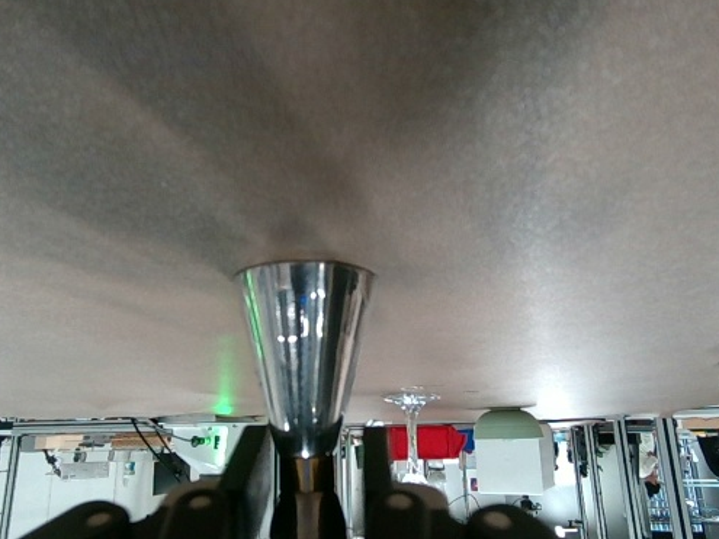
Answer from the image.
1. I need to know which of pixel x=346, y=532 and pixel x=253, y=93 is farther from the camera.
pixel x=346, y=532
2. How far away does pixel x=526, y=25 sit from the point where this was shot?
0.062 m
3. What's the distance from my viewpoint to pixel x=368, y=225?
0.120 m
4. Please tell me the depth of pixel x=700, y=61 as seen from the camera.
0.069 m
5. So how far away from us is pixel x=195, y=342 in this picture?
0.255 m
